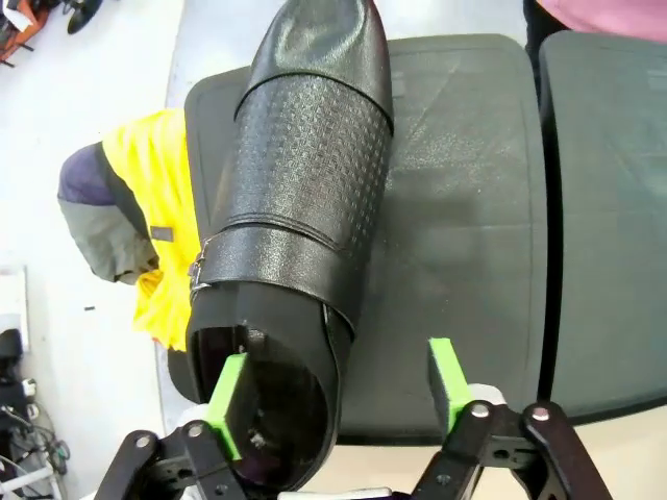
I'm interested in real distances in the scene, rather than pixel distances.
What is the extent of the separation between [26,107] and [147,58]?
1.235m

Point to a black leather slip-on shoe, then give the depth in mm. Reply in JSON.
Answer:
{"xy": [307, 177], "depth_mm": 146}

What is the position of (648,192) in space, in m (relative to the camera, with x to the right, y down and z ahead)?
(0.189, -0.038, 0.169)

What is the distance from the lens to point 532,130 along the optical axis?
180 millimetres

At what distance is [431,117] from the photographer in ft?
0.625

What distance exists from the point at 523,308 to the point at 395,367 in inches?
3.39

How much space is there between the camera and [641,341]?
187 millimetres

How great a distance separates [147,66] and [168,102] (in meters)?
0.310

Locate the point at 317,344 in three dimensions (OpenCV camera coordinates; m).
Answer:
(-0.006, 0.032, 0.134)

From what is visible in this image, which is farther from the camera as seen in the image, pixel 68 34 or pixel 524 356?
pixel 68 34

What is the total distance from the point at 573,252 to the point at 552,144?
63 mm

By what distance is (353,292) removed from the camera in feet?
0.496

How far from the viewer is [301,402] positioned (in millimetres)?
154

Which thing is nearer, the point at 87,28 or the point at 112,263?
the point at 112,263

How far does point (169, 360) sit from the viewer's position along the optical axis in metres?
0.870

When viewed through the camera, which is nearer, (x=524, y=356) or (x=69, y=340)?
(x=524, y=356)

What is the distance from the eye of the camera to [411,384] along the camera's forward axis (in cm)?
22.7

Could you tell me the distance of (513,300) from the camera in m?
0.202
